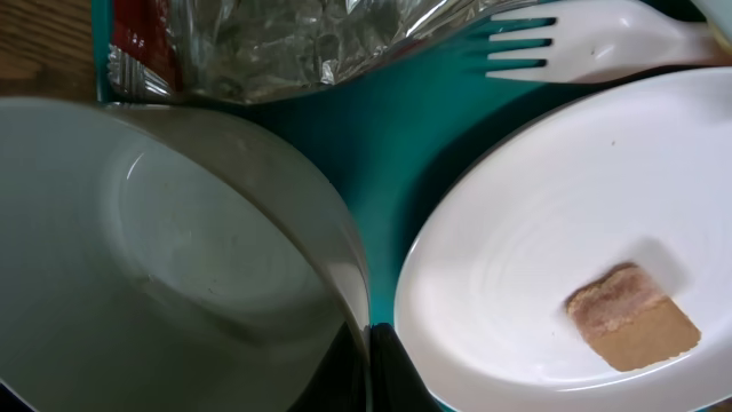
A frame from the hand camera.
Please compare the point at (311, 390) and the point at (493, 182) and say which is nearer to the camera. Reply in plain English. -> That's the point at (311, 390).
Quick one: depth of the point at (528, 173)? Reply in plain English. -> The point at (528, 173) sits about 0.138 m away.
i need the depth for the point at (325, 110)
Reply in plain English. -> Roughly 0.134 m.
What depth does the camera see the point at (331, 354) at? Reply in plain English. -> Maybe 0.074 m.
